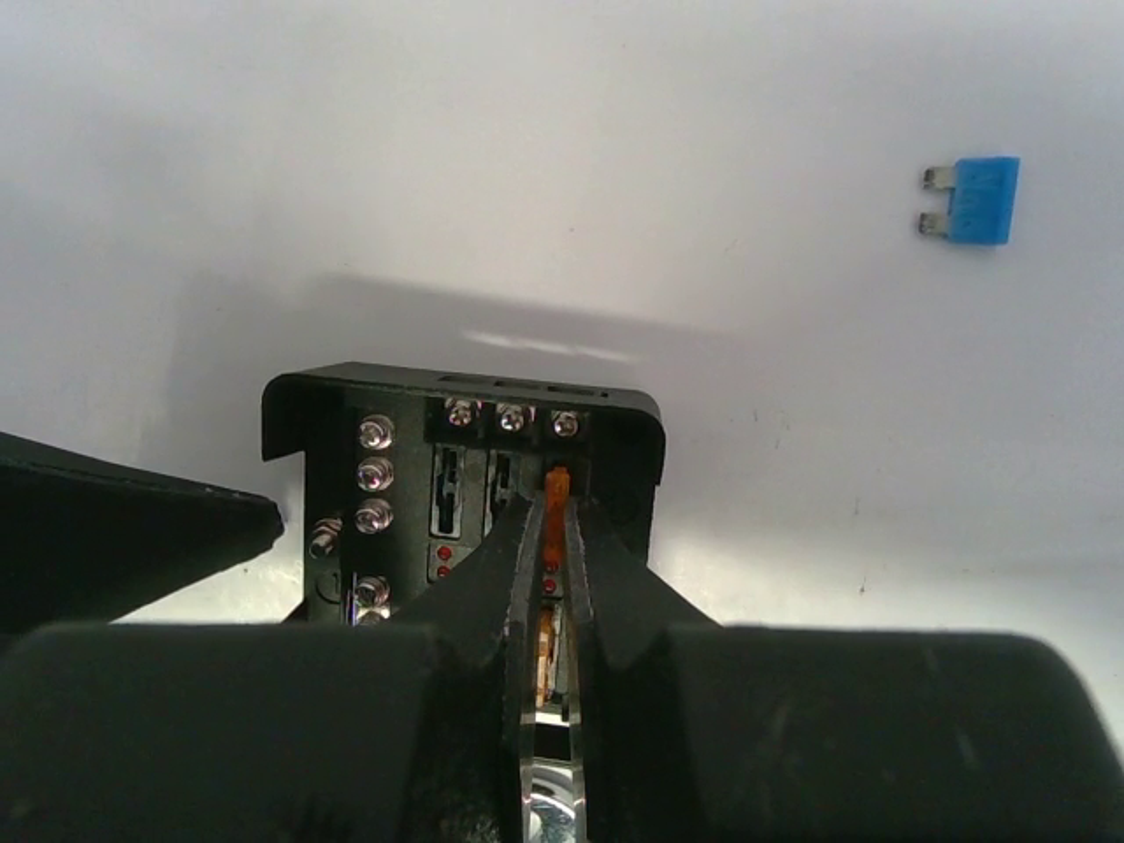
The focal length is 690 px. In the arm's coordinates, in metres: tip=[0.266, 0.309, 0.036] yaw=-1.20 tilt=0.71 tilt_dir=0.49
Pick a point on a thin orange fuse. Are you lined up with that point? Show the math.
Thin orange fuse: at (559, 478)
Going straight down, the gripper lands at: (556, 479)
Gap right in the picture ≈ 0.005 m
Gap up in the picture ≈ 0.007 m
Picture right, in the arm's axes = (cos(yaw), sin(yaw)) = (cos(-1.20), sin(-1.20)) = (0.362, -0.932)
Picture up, in the arm's axes = (-sin(yaw), cos(yaw)) = (0.932, 0.362)
Move = gap right · picture right + gap up · picture up = 0.005 · (0.362, -0.932) + 0.007 · (0.932, 0.362) = (0.008, -0.002) m
Target = tip + move = (0.266, 0.309) + (0.008, -0.002) = (0.274, 0.307) m
Distance to move = √(0.008² + (-0.002)²) = 0.008 m
Lined up (within 0.02 m)? 0.008 < 0.02, so yes
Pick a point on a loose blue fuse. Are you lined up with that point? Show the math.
Loose blue fuse: at (975, 201)
Going straight down, the gripper lands at: (556, 479)
Gap right in the picture ≈ 0.093 m
Gap up in the picture ≈ 0.066 m
Picture right, in the arm's axes = (cos(yaw), sin(yaw)) = (cos(-1.20), sin(-1.20)) = (0.362, -0.932)
Picture up, in the arm's axes = (-sin(yaw), cos(yaw)) = (0.932, 0.362)
Move = gap right · picture right + gap up · picture up = 0.093 · (0.362, -0.932) + 0.066 · (0.932, 0.362) = (0.095, -0.063) m
Target = tip + move = (0.266, 0.309) + (0.095, -0.063) = (0.361, 0.246) m
Distance to move = √(0.095² + (-0.063)²) = 0.114 m
Lined up (within 0.02 m)? 0.114 ≥ 0.02, so no
